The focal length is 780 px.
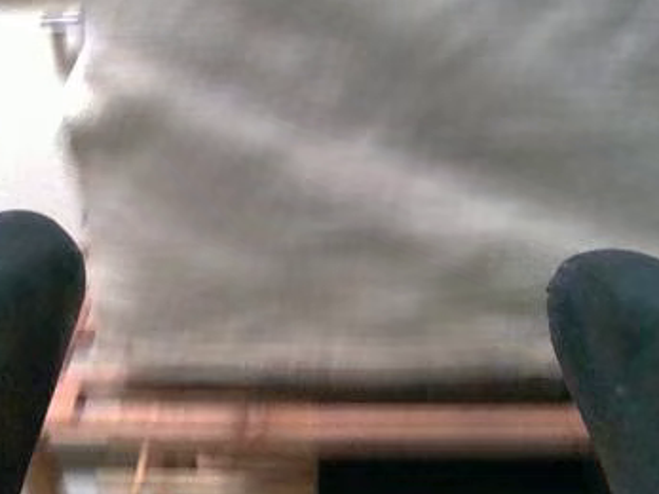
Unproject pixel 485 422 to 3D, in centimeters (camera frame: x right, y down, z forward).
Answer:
(7.1, 8.1, 37.3)

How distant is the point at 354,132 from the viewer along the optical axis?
1.002 feet

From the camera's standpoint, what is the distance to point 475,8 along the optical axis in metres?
0.280

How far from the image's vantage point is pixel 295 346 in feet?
1.173

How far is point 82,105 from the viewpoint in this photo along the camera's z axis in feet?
1.011

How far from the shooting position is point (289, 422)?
0.371 m

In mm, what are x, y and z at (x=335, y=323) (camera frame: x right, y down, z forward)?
(2, 34, 350)

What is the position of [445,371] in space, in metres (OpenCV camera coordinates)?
(0.051, 0.056, 0.363)

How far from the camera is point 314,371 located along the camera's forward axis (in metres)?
0.364

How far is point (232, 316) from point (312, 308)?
0.119ft

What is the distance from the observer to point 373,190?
0.317 m

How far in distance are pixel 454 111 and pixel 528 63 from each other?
0.102 feet

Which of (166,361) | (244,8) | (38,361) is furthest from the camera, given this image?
(166,361)

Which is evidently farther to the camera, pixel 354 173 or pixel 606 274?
pixel 354 173

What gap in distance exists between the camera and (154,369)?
373mm

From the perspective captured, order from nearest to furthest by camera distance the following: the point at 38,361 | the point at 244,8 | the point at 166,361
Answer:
the point at 38,361, the point at 244,8, the point at 166,361

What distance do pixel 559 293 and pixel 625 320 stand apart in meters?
0.016

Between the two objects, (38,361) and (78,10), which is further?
(78,10)

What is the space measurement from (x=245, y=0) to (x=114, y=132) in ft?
0.255

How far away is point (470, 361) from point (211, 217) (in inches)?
5.22

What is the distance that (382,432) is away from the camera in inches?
14.62

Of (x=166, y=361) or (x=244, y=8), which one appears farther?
(x=166, y=361)

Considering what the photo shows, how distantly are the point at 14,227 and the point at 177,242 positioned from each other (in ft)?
0.798
